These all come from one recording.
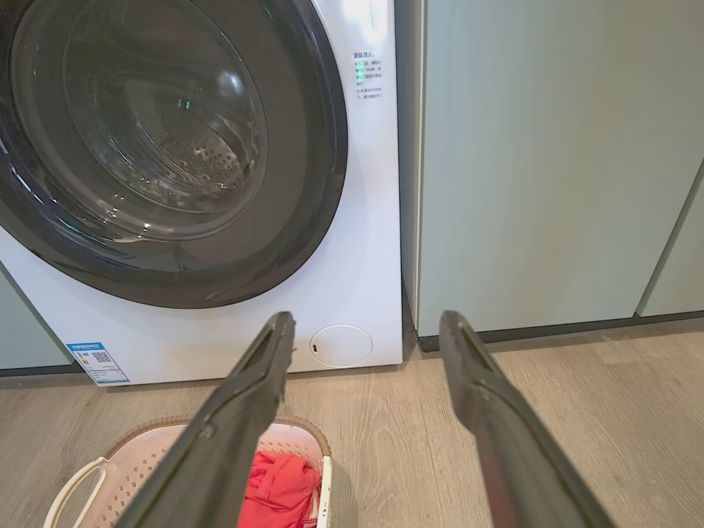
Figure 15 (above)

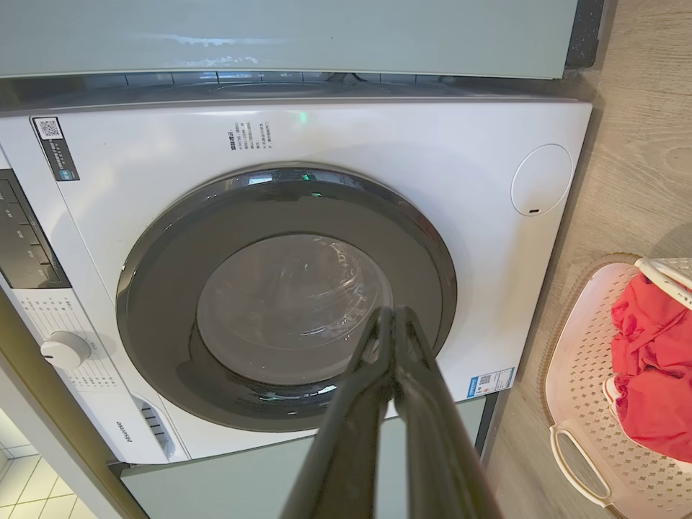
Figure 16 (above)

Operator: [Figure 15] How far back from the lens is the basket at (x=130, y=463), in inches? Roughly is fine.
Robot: Around 19 inches.
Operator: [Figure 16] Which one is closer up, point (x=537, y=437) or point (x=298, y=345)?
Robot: Point (x=298, y=345).
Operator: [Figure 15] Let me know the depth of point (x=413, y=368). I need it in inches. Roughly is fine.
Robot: Around 28 inches.
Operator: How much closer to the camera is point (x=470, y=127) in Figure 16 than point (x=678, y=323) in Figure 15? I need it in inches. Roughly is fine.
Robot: 10 inches.
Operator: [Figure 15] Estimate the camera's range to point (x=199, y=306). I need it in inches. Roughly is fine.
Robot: Around 21 inches.
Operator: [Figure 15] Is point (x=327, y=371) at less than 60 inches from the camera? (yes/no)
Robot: Yes.
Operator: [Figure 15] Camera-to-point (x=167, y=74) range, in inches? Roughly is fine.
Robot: Around 16 inches.
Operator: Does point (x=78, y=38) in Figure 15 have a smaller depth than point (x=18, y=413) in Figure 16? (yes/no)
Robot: Yes.
